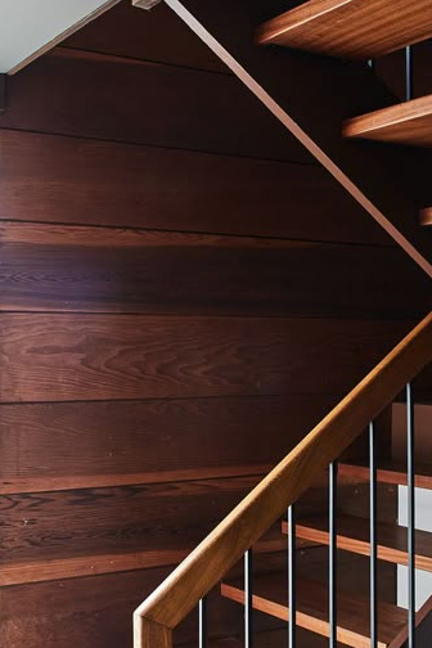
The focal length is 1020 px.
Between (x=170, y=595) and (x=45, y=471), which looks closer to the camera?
(x=170, y=595)

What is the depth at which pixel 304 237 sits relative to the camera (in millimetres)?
3376

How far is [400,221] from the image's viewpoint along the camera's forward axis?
91.0 inches

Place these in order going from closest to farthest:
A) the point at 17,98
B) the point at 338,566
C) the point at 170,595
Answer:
the point at 170,595 < the point at 17,98 < the point at 338,566

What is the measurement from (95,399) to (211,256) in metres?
0.58

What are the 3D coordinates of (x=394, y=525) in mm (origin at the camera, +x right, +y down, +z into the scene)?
(575, 650, 3249)

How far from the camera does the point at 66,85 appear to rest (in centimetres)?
293

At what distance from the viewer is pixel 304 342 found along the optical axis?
3.34 meters

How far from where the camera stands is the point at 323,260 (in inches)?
134

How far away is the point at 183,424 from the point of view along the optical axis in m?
3.08

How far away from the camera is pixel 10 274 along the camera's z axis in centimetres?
283

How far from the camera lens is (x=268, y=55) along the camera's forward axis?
2181mm

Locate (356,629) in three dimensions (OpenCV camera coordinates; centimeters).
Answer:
(36, 79, 257)

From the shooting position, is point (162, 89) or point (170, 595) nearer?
point (170, 595)

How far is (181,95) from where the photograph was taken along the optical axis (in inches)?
123

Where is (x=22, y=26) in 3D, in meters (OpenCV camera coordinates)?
(-0.44, -0.68, 2.40)

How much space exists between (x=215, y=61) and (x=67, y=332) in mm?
971

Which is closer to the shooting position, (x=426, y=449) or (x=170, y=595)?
(x=170, y=595)

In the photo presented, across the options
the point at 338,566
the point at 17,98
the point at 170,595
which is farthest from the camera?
the point at 338,566

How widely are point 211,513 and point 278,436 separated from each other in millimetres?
342

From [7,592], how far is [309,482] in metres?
1.08

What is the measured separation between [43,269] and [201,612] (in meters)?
1.18

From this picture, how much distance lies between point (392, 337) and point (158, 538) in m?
1.11
